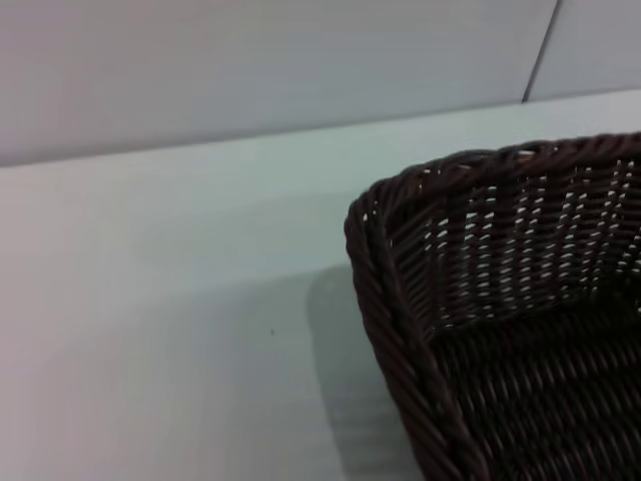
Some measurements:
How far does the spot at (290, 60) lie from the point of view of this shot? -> 43.6 centimetres
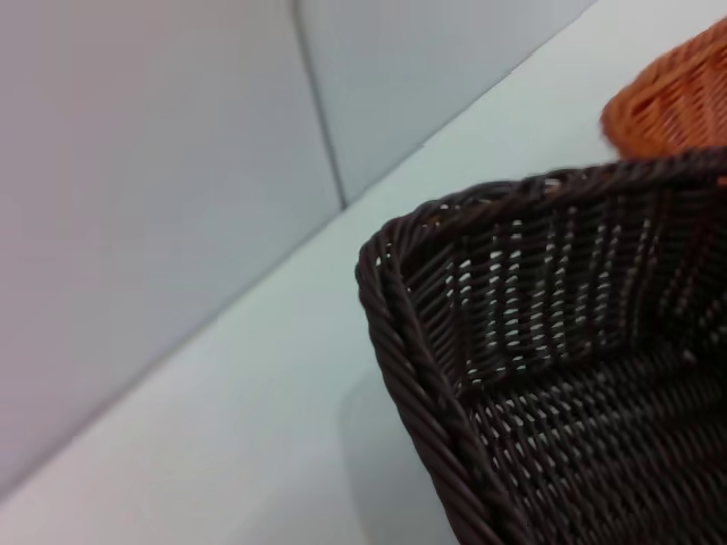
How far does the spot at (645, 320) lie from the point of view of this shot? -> 43.1 centimetres
